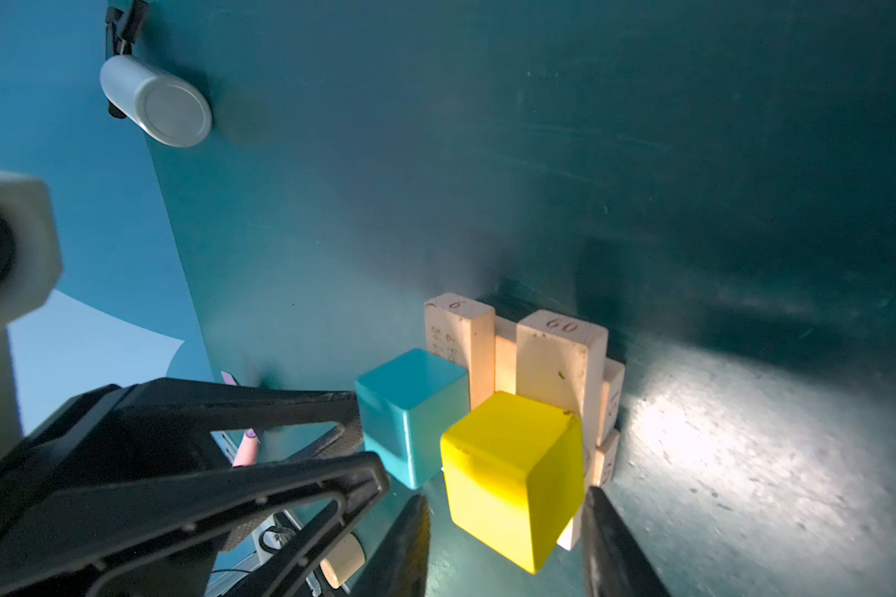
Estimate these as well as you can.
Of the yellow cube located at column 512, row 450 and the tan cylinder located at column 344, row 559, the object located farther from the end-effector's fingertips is the tan cylinder.
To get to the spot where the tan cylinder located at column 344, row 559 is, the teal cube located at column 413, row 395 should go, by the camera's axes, 0.110 m left, 0.191 m down and 0.215 m forward.
